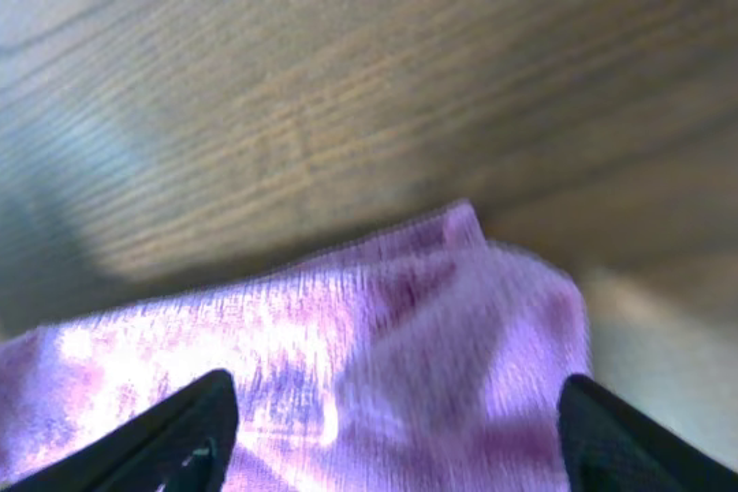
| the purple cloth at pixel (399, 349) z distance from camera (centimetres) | 13.2 |
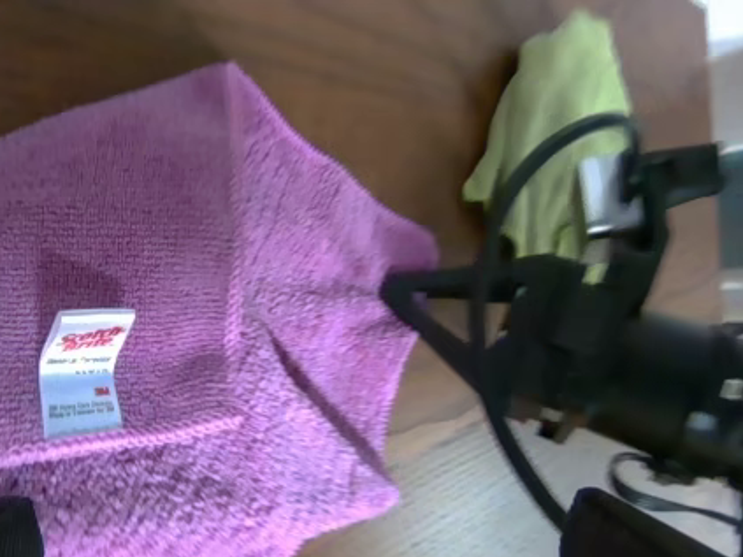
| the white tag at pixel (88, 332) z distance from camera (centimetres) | 14.8 |
